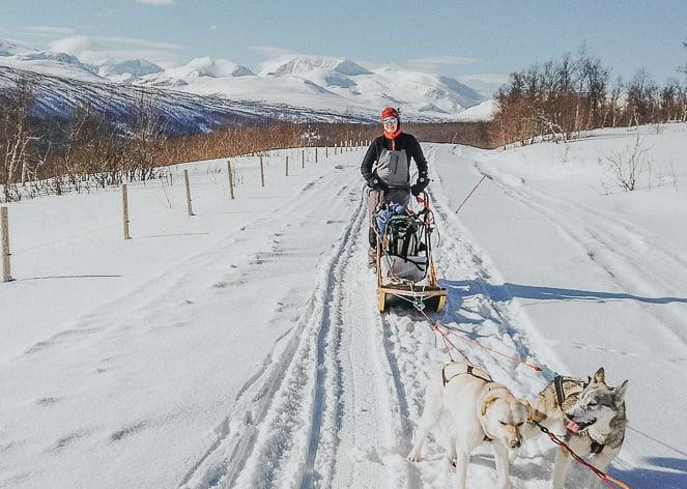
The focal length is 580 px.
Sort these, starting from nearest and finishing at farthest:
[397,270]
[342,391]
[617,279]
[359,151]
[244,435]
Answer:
[244,435]
[342,391]
[397,270]
[617,279]
[359,151]

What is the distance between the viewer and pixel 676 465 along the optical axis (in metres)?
3.89

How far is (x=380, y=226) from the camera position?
24.0 ft

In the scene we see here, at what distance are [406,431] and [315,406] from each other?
748 millimetres

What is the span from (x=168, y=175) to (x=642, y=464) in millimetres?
29717

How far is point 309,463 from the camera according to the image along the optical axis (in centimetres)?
362

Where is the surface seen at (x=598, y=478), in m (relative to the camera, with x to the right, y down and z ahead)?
(1.35, 1.25, 3.22)

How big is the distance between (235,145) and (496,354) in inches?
1699

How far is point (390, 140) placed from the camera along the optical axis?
7.90 m

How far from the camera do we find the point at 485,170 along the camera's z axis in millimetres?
31544

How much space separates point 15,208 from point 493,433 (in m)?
19.7

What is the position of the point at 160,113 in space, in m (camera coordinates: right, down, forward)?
(-10.18, -7.28, 31.35)

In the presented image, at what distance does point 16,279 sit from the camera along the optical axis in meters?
8.82

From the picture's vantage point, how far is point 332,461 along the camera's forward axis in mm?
3645

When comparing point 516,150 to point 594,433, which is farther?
point 516,150

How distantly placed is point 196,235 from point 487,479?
10440 millimetres

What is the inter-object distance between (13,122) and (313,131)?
135 ft

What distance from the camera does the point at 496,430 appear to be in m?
2.98

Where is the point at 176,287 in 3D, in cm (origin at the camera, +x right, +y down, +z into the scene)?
(-238, 61, 801)

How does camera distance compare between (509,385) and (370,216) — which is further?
(370,216)

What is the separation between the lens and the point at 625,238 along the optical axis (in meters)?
11.9

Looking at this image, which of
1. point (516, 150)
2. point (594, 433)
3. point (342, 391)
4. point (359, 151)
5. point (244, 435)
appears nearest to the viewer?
point (594, 433)

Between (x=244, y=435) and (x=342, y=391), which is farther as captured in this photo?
(x=342, y=391)
